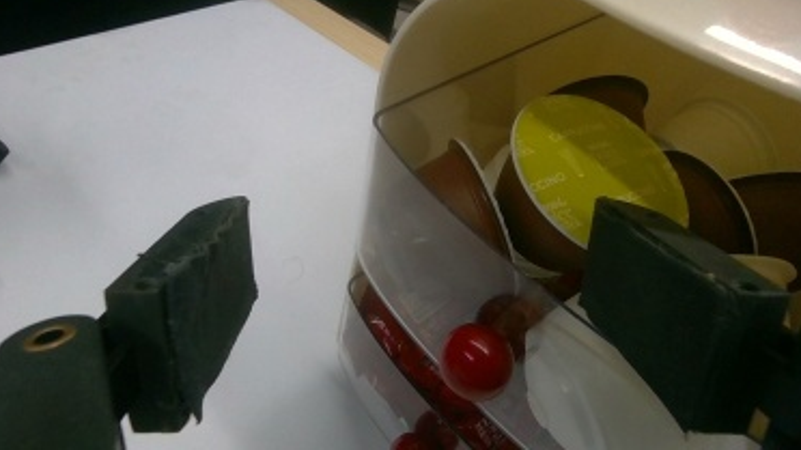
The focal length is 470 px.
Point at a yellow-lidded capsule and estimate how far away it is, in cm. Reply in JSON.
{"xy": [591, 162], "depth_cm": 11.2}
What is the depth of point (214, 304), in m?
0.08
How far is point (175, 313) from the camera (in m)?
0.07
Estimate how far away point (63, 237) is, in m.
0.27
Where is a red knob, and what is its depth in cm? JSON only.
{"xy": [479, 356], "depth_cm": 12.0}
